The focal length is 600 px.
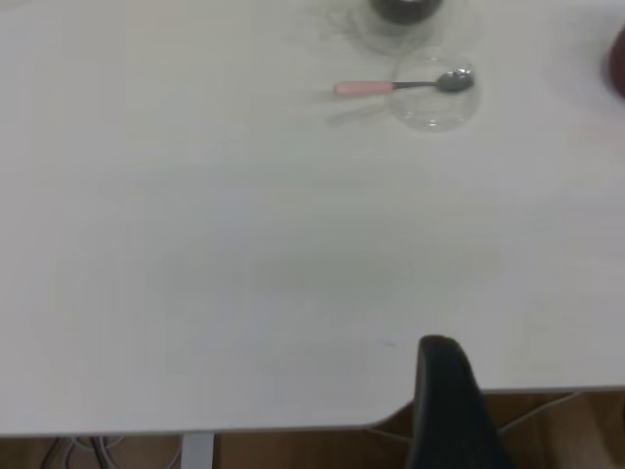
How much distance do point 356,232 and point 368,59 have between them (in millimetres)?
190

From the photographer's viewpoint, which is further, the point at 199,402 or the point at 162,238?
the point at 162,238

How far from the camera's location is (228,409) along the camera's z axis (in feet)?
1.488

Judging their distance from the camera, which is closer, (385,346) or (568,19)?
(385,346)

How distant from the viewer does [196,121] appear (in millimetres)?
564

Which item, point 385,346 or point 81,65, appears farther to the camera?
point 81,65

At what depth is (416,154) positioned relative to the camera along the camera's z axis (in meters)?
0.547

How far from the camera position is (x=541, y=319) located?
1.579 feet

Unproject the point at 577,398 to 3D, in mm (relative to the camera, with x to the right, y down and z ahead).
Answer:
(548, 333, 1282)

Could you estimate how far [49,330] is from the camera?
479 mm

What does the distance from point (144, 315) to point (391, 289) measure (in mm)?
202

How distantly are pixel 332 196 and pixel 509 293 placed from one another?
17.0cm

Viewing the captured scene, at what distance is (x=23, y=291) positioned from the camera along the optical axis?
49.3 centimetres

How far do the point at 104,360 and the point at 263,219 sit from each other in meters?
0.171

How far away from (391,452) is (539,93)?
89.0 centimetres

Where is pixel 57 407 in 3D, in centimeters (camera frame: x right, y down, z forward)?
(-19.7, 12.5, 45.4)

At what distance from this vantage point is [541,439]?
1.250 m

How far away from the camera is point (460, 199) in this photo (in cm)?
52.7

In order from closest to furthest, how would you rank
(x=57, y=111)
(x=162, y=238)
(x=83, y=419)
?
1. (x=83, y=419)
2. (x=162, y=238)
3. (x=57, y=111)

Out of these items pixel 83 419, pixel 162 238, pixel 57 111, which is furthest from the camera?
pixel 57 111

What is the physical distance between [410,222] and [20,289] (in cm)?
32.9

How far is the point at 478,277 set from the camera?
19.57 inches

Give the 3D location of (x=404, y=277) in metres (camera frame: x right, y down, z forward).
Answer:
(0.071, 0.030, 0.497)
